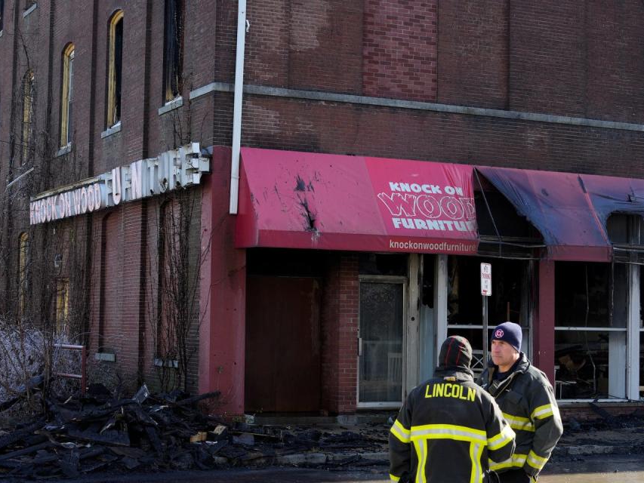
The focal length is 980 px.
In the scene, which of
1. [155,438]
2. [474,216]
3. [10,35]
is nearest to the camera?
[155,438]

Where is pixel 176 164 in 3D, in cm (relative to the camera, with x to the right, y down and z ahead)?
(-235, -124, 1590)

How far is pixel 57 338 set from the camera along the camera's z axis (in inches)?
751

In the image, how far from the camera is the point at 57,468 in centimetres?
1170

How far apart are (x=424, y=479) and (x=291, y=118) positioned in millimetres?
10574

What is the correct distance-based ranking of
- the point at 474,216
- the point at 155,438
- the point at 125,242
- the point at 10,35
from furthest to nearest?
the point at 10,35, the point at 125,242, the point at 474,216, the point at 155,438

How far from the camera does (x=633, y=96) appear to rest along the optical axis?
18236 mm

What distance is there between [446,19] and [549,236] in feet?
13.9

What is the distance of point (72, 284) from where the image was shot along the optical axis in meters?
21.0

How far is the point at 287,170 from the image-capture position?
15.1 m

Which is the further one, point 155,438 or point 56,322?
point 56,322

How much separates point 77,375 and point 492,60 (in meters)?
8.87

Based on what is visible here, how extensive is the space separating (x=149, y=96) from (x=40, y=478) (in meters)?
8.60

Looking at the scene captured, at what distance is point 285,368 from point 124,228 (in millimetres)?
4660

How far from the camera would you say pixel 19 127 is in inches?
1010

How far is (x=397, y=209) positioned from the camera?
15368mm

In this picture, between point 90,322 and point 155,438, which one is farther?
point 90,322

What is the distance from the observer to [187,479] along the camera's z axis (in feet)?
38.4

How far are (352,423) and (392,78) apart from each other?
5820mm

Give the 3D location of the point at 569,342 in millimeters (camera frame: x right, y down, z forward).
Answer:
(4497, 1831, 17769)

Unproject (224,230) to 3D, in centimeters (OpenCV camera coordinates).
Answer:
(-151, -17, 1528)

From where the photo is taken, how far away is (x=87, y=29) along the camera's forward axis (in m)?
21.4

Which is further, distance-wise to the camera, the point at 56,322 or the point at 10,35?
the point at 10,35
